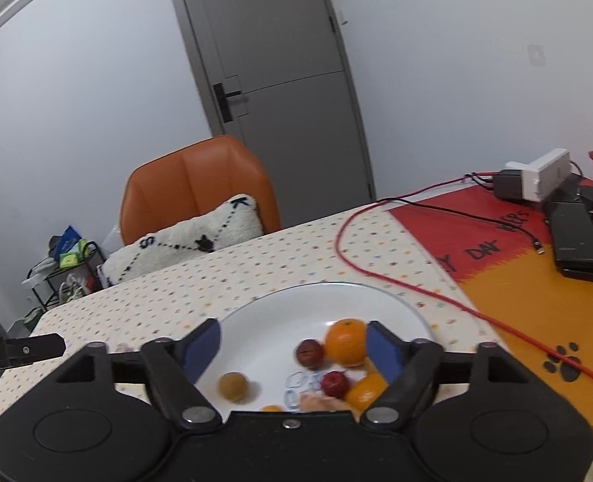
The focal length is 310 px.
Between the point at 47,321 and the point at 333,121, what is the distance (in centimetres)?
174.9

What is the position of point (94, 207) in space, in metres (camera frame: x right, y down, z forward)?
(-1.332, -0.232, 1.738)

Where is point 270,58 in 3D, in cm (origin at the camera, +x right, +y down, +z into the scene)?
(-14.6, -105.2, 157.1)

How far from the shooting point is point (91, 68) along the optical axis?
4.542 feet

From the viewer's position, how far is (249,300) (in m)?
0.382

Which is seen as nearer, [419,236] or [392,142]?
[419,236]

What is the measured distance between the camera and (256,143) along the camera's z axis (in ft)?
5.814

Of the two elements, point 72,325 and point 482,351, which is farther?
point 72,325

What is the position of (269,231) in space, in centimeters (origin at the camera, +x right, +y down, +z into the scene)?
(-7.8, -2.7, 89.7)

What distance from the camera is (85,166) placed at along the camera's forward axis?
1.625 m

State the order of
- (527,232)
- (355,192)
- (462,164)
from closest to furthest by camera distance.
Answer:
(527,232) < (462,164) < (355,192)

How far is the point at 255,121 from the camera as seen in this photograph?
5.625ft

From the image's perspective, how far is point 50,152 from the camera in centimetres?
152.7

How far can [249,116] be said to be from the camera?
5.563 ft

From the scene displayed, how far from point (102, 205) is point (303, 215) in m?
1.334

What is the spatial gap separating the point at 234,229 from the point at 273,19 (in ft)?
4.604

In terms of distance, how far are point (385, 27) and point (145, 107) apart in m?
1.365

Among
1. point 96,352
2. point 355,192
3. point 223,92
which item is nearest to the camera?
point 96,352

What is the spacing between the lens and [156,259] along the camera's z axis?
77.9 cm

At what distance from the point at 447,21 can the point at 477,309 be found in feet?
3.011

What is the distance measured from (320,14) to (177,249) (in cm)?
160.0

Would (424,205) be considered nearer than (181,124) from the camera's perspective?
Yes

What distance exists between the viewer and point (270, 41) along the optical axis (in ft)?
5.013
